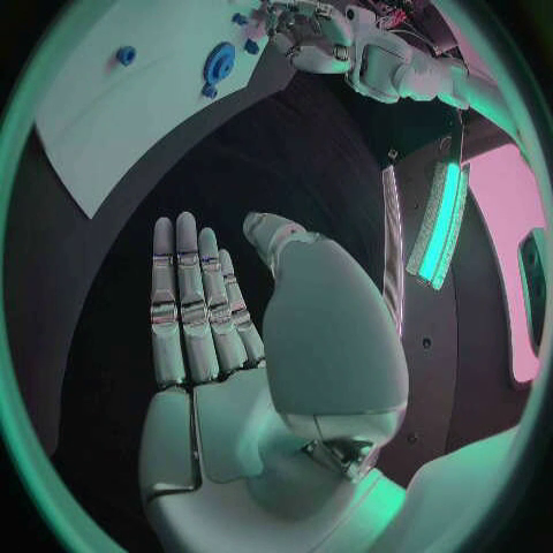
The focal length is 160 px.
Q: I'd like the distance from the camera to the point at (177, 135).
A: 21.2 centimeters.
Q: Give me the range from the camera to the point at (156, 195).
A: 26.9 centimeters.
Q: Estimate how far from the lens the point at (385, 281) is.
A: 146.8 centimeters.
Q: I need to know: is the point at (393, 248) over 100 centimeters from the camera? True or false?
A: True.
